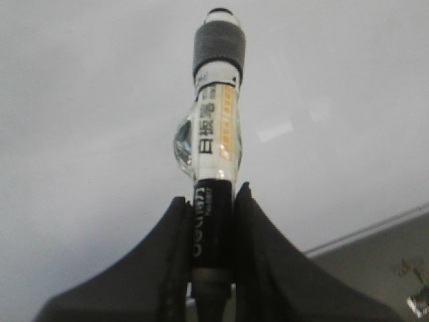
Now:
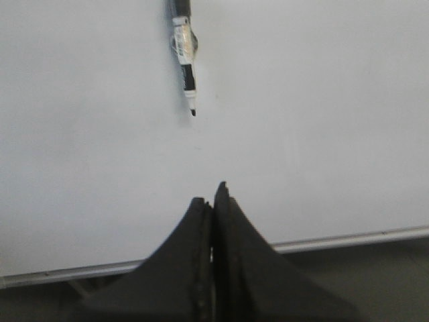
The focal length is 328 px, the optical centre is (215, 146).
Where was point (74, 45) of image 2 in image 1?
out of view
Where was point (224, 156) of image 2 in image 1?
hidden
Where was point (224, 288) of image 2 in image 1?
on the gripper
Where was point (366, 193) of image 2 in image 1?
[395, 180]
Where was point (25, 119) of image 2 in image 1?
out of view
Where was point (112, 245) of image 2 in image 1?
hidden
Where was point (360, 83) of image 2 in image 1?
[368, 66]
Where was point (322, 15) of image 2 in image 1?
out of view
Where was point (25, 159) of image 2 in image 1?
out of view
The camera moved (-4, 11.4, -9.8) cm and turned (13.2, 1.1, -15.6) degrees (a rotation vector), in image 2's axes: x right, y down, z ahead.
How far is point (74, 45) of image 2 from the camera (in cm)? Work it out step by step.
Match in image 1: out of view, so can't triangulate
Depth by eye ≈ 36.0 cm
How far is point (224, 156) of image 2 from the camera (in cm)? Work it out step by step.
Match in image 1: hidden, so can't triangulate
Depth by eye ≈ 42.4 cm
